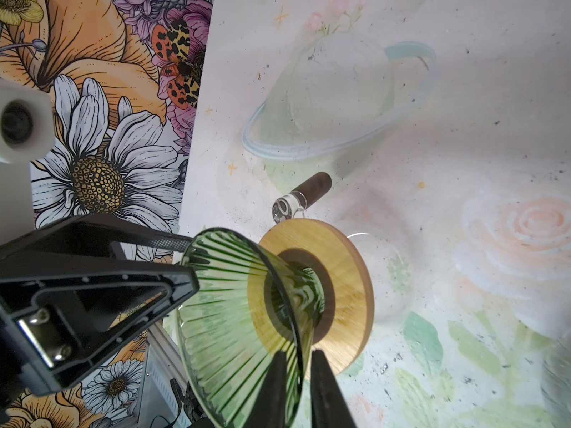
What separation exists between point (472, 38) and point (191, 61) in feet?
1.720

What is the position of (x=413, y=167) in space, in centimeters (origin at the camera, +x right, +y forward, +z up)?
(12.6, 23.0, 4.2)

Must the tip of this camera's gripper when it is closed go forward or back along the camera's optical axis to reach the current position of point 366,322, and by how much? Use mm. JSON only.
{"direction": "forward", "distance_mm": 36}

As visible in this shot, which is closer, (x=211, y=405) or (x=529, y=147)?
(x=211, y=405)

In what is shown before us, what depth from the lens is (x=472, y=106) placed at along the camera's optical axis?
7.97 inches

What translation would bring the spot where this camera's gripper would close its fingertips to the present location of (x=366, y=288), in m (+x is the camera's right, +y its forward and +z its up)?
(0.042, 0.040, 0.016)

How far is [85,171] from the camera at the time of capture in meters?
0.456

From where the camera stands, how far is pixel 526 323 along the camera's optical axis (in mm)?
168

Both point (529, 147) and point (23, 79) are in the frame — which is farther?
point (23, 79)

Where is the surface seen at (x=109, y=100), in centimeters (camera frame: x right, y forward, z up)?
(-31.6, 46.1, 19.1)

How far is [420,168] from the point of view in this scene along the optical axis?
225mm

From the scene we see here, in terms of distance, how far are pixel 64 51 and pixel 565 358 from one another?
672mm

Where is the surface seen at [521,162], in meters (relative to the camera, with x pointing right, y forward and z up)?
(0.183, 0.179, 0.037)

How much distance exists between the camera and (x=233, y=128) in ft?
1.387

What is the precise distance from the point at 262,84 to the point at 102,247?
31.3 centimetres

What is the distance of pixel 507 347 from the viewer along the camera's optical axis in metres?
0.174

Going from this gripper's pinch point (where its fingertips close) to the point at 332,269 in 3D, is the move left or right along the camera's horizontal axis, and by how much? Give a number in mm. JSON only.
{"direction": "right", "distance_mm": 25}

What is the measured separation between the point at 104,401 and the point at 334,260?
28.77 inches

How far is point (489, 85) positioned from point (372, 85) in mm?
106

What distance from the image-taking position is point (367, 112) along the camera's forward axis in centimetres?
26.5

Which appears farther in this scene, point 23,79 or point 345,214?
point 23,79

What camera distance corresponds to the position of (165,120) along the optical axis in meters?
0.534

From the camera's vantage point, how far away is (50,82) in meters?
0.405

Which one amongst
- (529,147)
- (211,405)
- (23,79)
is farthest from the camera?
(23,79)

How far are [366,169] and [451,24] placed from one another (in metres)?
0.138

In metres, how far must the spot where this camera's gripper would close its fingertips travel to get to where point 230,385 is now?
0.067

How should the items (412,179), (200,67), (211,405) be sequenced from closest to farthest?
1. (211,405)
2. (412,179)
3. (200,67)
